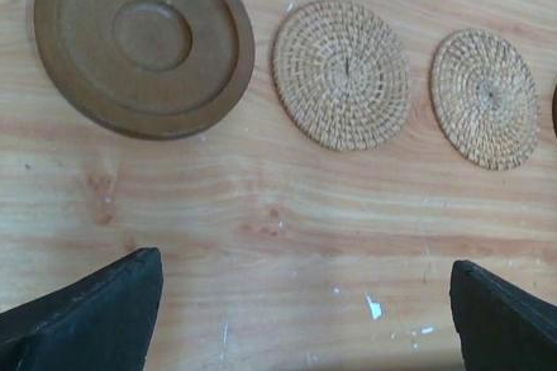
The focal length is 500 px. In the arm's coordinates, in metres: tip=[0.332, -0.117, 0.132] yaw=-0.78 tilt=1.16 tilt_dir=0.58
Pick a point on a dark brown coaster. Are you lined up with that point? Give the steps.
Dark brown coaster: pixel (144, 36)
Spot straight below the gripper: (205, 289)
Gap right in the image ~ -0.044 m
Gap up in the image ~ 0.125 m
Image right, in the arm's axes = (cos(yaw), sin(yaw)) = (cos(-0.78), sin(-0.78)) = (0.711, -0.703)
Image up, in the arm's axes = (-sin(yaw), cos(yaw)) = (0.703, 0.711)
Move = gap right * image right + gap up * image up = -0.044 * (0.711, -0.703) + 0.125 * (0.703, 0.711) = (0.057, 0.120) m
Goal = tip + move = (0.332, -0.117) + (0.057, 0.120) = (0.389, 0.003) m
Distance to move = sqrt(0.057**2 + 0.120**2) = 0.133 m
Lined up (within 0.02 m)? 0.133 >= 0.02, so no
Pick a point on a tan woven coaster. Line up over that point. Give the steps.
Tan woven coaster: pixel (339, 65)
Spot straight below the gripper: (205, 289)
Gap right in the image ~ 0.071 m
Gap up in the image ~ 0.140 m
Image right, in the arm's axes = (cos(yaw), sin(yaw)) = (cos(-0.78), sin(-0.78)) = (0.711, -0.703)
Image up, in the arm's axes = (-sin(yaw), cos(yaw)) = (0.703, 0.711)
Move = gap right * image right + gap up * image up = 0.071 * (0.711, -0.703) + 0.140 * (0.703, 0.711) = (0.149, 0.050) m
Goal = tip + move = (0.332, -0.117) + (0.149, 0.050) = (0.481, -0.067) m
Distance to move = sqrt(0.149**2 + 0.050**2) = 0.157 m
Lined up to begin with (within 0.02 m)? 0.157 >= 0.02, so no
